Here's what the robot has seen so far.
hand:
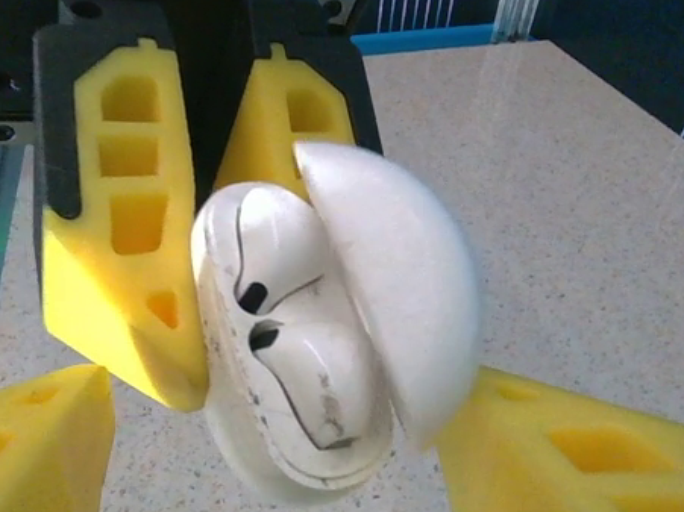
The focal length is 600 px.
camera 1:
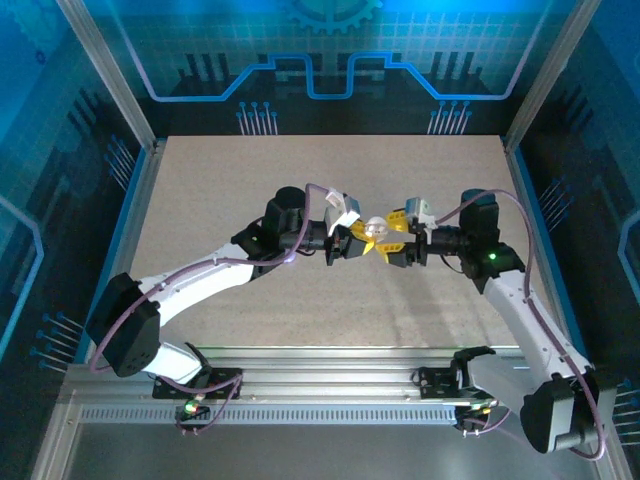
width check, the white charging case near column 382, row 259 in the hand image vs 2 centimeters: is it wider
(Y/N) Y.
